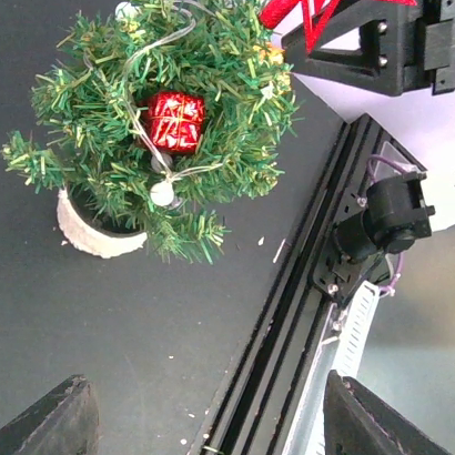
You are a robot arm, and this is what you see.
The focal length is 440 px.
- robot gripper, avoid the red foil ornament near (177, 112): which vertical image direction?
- down
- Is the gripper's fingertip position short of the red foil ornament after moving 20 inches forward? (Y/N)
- N
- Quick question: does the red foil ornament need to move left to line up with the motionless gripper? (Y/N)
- N
